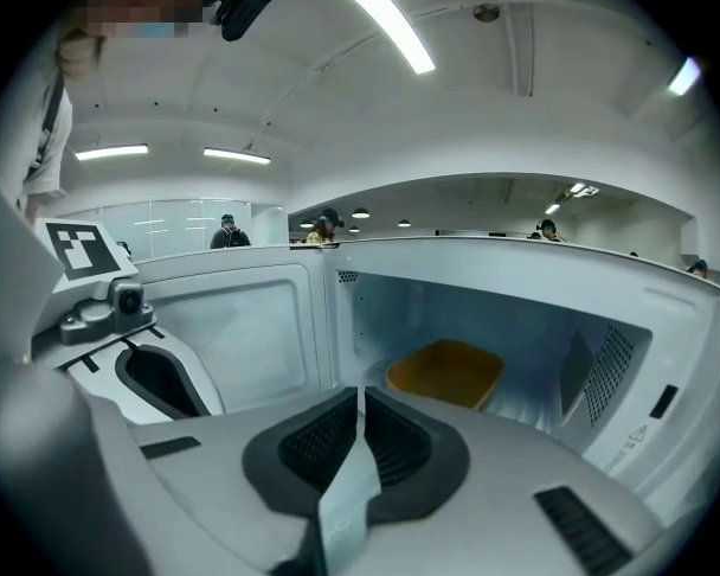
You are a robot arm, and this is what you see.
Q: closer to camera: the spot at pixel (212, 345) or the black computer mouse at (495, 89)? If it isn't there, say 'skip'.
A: skip
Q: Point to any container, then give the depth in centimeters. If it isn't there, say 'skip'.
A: (447, 375), 25.5 centimeters
